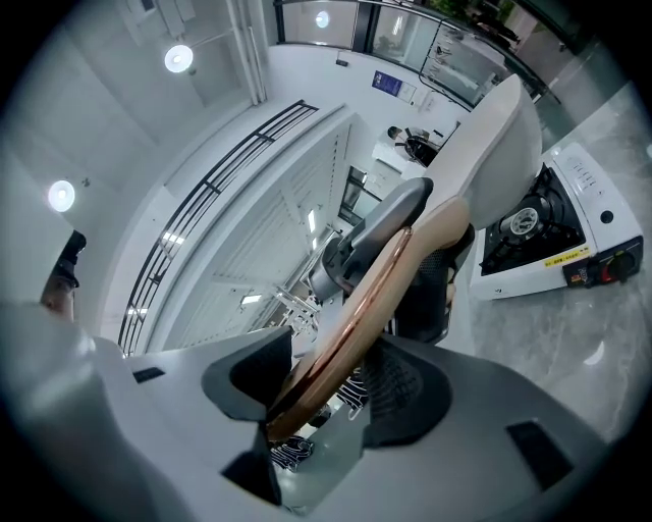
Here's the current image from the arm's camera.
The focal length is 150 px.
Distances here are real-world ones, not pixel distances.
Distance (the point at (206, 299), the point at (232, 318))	1.52 metres
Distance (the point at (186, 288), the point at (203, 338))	2.06 metres
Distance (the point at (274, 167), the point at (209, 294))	2.20 metres
